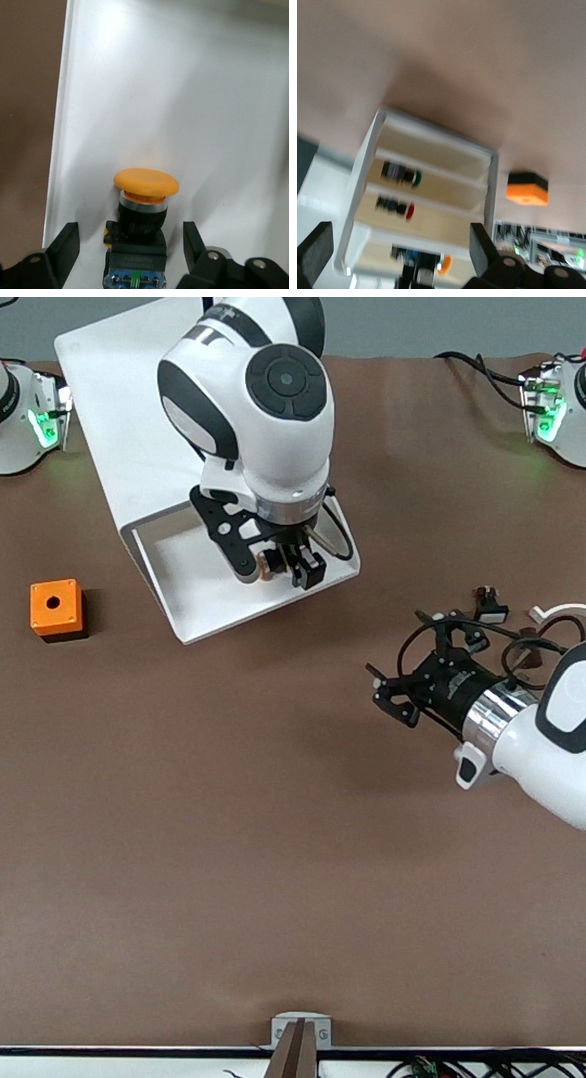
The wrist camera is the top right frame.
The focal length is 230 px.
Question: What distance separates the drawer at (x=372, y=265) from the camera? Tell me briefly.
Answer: Approximately 38.0 cm.

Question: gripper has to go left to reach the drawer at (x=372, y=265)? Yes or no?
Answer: Yes

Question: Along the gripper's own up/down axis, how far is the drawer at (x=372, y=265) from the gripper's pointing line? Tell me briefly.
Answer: Estimate: 15.0 cm down.

